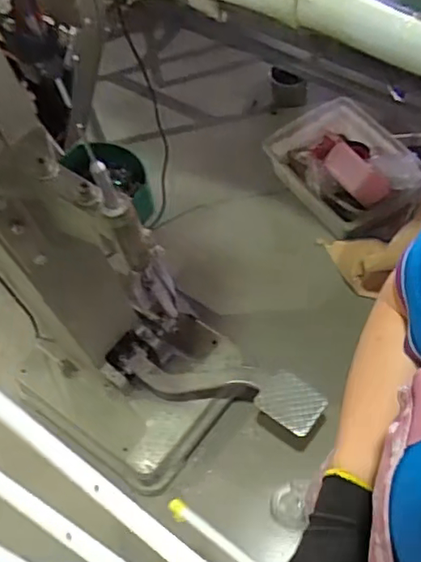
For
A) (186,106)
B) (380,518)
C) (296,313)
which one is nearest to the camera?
(380,518)

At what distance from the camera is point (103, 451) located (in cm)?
150.6

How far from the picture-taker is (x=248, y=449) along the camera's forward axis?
1.529m

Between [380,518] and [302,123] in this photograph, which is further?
[302,123]

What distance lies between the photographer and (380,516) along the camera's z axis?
255 mm

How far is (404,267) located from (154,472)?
3.953 feet

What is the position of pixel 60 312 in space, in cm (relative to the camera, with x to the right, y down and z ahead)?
(-31.2, 7.2, 119.1)

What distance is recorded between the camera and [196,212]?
211.6 cm

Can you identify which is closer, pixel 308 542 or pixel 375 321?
pixel 308 542

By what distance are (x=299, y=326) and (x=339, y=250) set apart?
0.311 m

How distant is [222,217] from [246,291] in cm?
38.8

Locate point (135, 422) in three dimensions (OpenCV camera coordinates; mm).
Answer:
(-205, 392, 1492)

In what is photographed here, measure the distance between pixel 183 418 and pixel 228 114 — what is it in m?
1.524

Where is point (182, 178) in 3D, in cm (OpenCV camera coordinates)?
(-9.8, -37.4, 218.3)

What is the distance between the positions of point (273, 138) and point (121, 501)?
6.312ft

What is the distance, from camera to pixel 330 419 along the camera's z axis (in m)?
1.575

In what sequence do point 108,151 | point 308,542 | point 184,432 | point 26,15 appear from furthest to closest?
1. point 184,432
2. point 108,151
3. point 26,15
4. point 308,542

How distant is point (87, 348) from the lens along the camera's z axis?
1374mm

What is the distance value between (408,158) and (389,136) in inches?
13.57

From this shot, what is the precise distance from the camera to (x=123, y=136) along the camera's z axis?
93.02 inches

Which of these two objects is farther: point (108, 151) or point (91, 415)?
point (91, 415)

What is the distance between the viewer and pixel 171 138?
251.9 cm

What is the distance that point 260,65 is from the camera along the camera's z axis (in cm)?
253.2
